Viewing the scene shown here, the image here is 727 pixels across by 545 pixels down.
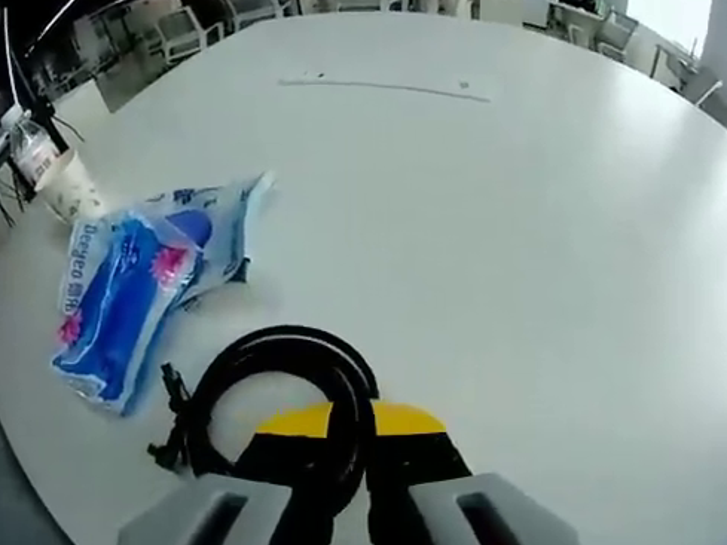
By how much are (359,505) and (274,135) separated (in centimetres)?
32.2

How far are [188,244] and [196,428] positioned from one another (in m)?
0.120

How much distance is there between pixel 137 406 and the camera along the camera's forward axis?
14.9cm

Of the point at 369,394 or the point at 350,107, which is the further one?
the point at 350,107

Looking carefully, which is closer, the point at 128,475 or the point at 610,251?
the point at 128,475

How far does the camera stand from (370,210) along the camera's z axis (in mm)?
225

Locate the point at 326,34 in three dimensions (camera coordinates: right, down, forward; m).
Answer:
(-0.071, -0.513, 0.534)

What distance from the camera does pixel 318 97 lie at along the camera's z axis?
339mm

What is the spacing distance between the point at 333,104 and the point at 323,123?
4.7cm

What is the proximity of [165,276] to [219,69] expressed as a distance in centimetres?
53.2

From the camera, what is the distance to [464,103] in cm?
31.3

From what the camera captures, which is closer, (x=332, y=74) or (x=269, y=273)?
(x=269, y=273)

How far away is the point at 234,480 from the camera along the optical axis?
0.182ft

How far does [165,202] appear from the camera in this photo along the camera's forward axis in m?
0.241

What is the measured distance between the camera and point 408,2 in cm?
188.8

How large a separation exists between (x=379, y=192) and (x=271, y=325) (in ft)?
0.419

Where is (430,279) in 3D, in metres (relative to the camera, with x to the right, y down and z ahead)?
(0.041, 0.005, 0.189)

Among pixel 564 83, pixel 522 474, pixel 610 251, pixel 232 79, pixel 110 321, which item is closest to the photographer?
pixel 522 474

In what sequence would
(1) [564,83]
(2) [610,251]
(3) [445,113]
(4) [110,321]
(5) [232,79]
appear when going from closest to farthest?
(4) [110,321]
(2) [610,251]
(3) [445,113]
(1) [564,83]
(5) [232,79]

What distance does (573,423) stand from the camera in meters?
0.131

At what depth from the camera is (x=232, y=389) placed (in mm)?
158

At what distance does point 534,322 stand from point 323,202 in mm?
170

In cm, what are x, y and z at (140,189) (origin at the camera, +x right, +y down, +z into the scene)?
(-24.4, -9.1, 27.4)
